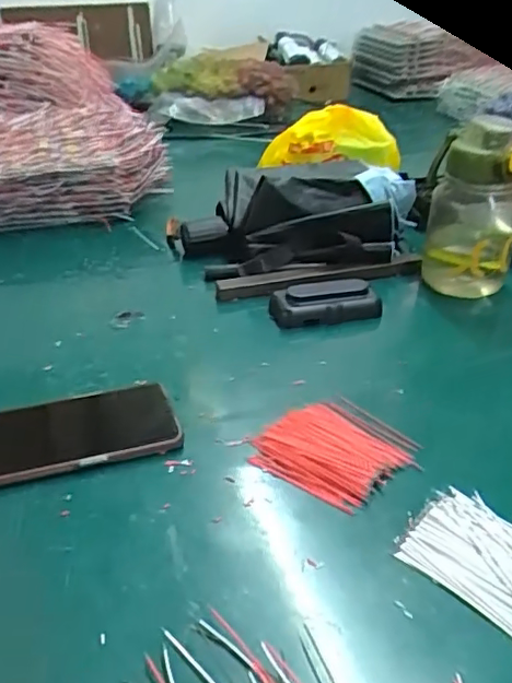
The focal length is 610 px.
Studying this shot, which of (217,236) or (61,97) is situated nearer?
(217,236)

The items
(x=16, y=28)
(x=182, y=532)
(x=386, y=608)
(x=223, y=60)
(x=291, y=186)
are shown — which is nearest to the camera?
(x=386, y=608)

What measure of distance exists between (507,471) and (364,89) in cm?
83.4

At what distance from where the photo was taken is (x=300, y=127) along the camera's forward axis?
815 mm

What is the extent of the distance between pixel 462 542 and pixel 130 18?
4.050 feet

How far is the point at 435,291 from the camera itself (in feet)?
2.111

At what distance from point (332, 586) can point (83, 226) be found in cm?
59.5

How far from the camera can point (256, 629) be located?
1.034 ft

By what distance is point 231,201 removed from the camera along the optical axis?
71.1 centimetres

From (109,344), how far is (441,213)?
360 mm

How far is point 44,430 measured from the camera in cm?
44.7

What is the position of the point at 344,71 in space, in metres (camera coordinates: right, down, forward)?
(0.167, -0.511, 1.152)

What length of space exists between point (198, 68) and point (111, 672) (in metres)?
1.093

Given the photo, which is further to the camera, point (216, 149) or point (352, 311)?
point (216, 149)

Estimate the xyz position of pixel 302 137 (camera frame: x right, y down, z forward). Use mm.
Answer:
(62, -271, 805)

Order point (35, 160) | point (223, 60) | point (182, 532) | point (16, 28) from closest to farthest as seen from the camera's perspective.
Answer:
1. point (182, 532)
2. point (35, 160)
3. point (16, 28)
4. point (223, 60)

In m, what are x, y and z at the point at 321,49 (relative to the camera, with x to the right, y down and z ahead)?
(0.136, -0.609, 1.270)

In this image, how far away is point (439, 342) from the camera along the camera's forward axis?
650 millimetres

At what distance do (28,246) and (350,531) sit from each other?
54.9cm

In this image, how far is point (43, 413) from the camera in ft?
1.504

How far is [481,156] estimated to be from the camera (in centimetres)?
55.5

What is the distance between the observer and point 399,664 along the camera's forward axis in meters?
0.304
